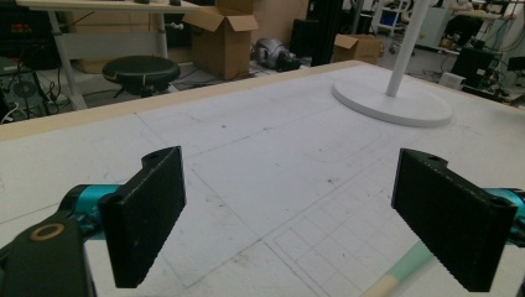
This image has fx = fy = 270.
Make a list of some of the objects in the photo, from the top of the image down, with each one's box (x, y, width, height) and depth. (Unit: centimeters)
1. cardboard box: [182, 0, 77, 79], 214.4 cm
2. white desk: [16, 0, 182, 110], 152.7 cm
3. black computer tower: [290, 20, 29, 37], 309.4 cm
4. cardboard box: [333, 35, 51, 29], 281.4 cm
5. black computer tower: [451, 48, 47, 40], 265.4 cm
6. black round stool: [102, 56, 79, 42], 106.1 cm
7. black computer tower: [0, 57, 48, 64], 126.3 cm
8. white desk: [0, 62, 525, 235], 26.3 cm
9. white round base stand: [332, 78, 121, 49], 46.6 cm

